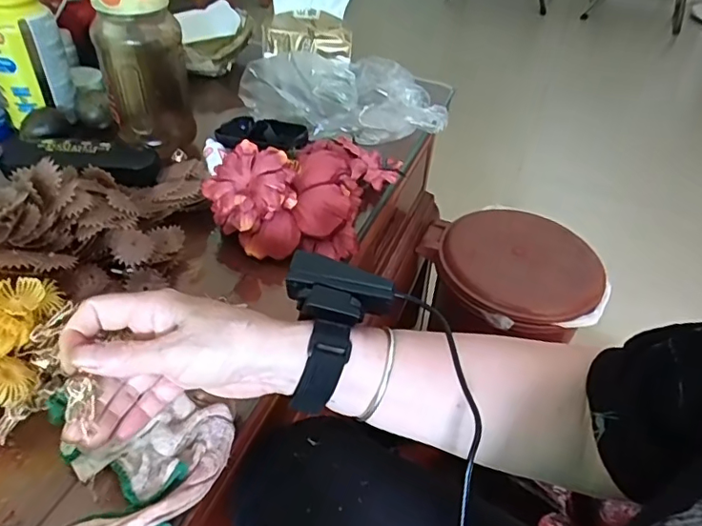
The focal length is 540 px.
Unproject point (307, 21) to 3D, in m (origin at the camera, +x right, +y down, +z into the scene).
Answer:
(-0.061, -0.338, 0.753)

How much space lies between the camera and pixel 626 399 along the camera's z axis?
298 millimetres

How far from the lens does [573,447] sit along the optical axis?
327 mm

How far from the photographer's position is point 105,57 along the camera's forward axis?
1.794 feet

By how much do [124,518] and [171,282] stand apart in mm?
210

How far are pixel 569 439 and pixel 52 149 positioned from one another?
1.792 feet

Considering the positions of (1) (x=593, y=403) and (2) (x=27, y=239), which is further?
(2) (x=27, y=239)

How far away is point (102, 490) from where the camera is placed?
340 millimetres

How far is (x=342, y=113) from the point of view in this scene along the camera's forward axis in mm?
630

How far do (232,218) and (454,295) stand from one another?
1.428 feet

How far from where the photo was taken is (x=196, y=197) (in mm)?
533

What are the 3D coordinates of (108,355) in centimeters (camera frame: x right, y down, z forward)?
(-14.3, 5.5, 31.7)

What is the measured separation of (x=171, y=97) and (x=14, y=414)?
1.259ft

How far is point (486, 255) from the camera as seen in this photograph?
84.1 centimetres

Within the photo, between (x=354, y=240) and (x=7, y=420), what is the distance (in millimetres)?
312

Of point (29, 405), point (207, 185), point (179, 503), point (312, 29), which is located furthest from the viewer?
point (312, 29)

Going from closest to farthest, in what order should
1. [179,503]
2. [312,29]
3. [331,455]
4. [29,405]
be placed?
[179,503], [29,405], [331,455], [312,29]

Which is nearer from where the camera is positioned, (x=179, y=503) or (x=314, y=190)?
(x=179, y=503)

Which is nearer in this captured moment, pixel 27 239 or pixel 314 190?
pixel 27 239

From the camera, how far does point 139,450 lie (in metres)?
0.35

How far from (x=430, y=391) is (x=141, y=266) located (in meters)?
0.27

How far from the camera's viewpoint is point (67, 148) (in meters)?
0.56

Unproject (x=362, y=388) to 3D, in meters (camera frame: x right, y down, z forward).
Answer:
(0.007, 0.078, 0.334)
